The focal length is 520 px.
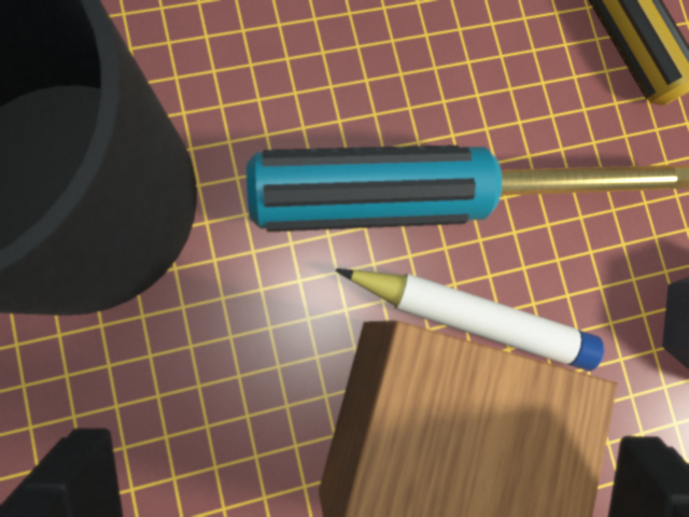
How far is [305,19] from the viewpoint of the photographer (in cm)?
18.4

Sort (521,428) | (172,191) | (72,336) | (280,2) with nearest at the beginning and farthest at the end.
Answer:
(521,428) → (172,191) → (72,336) → (280,2)

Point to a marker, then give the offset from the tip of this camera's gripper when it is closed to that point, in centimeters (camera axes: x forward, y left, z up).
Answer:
(482, 318), offset (5.0, -4.0, 3.0)

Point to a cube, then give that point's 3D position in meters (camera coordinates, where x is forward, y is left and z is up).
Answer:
[463, 431], at (0.117, -0.027, -0.039)

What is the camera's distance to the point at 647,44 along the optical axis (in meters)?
0.179

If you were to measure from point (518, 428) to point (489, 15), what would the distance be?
147mm

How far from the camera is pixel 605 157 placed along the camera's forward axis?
0.621 feet

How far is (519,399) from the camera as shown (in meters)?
0.120

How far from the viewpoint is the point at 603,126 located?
191 mm

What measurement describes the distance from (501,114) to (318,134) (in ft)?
0.217

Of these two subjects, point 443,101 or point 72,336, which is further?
point 443,101

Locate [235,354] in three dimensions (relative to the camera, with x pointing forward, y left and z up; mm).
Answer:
(168, 35, -31)

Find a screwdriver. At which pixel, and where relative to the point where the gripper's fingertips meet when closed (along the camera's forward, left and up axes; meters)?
[413,185], offset (0.039, -0.017, 0.070)

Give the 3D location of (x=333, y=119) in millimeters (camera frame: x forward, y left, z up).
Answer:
(181, 4, 48)

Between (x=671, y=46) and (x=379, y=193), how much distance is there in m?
0.116

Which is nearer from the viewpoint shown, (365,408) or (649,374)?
(365,408)

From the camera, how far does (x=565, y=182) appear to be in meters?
0.169

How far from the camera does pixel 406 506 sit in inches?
4.49

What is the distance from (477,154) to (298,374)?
0.292 ft

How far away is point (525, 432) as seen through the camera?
11.9cm
